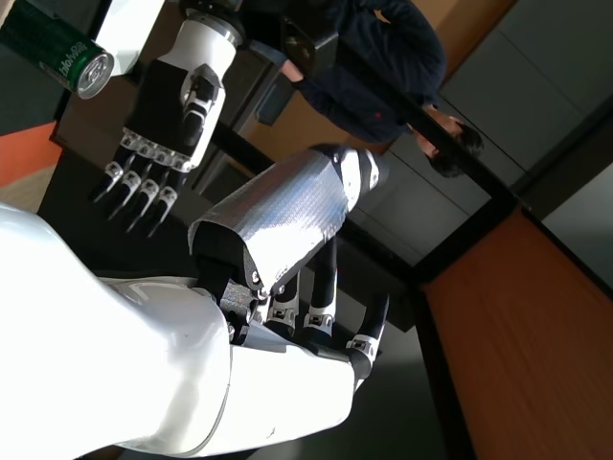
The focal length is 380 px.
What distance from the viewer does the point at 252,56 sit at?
171.6 cm

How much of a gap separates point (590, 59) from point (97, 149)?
255.0 cm

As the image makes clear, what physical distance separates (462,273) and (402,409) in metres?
2.388

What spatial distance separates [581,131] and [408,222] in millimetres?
998

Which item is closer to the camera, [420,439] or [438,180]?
[438,180]

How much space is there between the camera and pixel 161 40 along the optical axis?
67.51 inches

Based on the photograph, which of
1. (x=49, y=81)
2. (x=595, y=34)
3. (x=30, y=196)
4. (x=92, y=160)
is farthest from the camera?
(x=30, y=196)

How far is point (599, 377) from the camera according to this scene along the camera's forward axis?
45.5 centimetres

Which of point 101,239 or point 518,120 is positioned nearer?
point 518,120

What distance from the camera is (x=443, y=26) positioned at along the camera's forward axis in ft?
5.799

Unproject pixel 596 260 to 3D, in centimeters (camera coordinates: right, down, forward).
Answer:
(147.2, 14.1, 190.4)

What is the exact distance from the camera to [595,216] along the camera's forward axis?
1797mm

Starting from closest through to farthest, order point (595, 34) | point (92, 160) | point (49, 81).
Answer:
point (49, 81) < point (595, 34) < point (92, 160)

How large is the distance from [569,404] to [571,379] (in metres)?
0.032

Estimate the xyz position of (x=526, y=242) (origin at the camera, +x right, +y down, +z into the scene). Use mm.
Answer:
(398, 19, 683)

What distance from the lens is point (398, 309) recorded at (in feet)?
8.462

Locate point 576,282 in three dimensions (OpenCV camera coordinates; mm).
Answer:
(397, 74, 552)

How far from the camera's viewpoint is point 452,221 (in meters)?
2.291

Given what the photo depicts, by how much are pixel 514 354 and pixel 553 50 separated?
1781 millimetres

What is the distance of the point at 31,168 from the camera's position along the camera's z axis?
231.3 cm

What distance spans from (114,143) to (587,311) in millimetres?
2206

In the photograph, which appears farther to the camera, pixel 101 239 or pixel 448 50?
pixel 101 239

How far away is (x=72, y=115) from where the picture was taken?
6.576 feet
